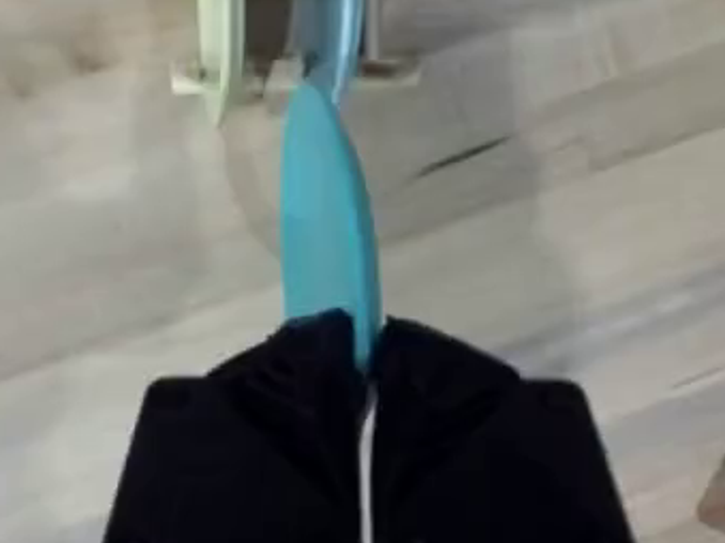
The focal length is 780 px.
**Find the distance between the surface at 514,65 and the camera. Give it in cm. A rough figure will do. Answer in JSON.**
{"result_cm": 42}

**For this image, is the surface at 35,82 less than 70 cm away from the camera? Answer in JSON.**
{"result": true}

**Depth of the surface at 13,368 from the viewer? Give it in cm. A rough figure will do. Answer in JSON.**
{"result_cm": 43}

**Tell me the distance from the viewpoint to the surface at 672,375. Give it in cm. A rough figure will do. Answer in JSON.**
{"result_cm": 47}

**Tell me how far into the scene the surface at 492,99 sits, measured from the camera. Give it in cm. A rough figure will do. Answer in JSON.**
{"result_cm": 43}

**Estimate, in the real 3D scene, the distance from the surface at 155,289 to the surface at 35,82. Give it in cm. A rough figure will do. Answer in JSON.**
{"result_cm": 12}

